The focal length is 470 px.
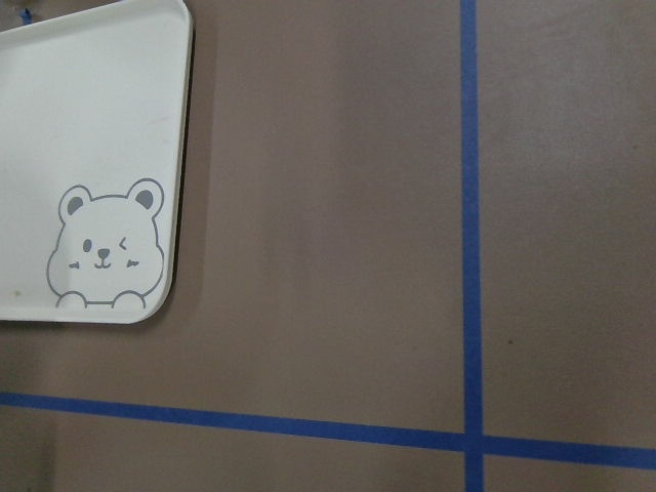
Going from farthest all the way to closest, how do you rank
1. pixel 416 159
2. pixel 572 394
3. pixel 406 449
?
pixel 416 159, pixel 406 449, pixel 572 394

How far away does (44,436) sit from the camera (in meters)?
0.367

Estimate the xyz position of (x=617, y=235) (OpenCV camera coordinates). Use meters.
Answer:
(0.160, -0.005, 0.263)

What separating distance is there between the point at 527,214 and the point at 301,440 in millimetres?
197

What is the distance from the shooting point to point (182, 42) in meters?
0.383

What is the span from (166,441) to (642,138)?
35.8 centimetres

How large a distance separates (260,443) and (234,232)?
145 mm

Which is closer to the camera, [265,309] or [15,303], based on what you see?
[265,309]

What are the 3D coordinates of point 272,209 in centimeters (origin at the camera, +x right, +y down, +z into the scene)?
(-4.0, -2.5, 33.5)

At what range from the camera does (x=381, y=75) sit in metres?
0.325

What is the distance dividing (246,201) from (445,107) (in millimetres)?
151

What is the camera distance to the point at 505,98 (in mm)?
295

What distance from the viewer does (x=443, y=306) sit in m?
0.286

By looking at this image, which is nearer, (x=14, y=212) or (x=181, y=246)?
(x=181, y=246)

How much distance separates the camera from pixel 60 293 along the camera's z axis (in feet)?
1.257

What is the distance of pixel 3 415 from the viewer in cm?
38.4

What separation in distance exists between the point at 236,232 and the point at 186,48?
157 mm

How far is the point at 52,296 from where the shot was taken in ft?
1.265

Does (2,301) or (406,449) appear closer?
(406,449)

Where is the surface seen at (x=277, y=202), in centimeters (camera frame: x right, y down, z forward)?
(-3.7, -3.0, 33.5)

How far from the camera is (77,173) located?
39.9cm

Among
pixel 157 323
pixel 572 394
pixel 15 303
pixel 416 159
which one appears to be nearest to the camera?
pixel 572 394

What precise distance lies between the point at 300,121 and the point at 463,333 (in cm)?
18.3
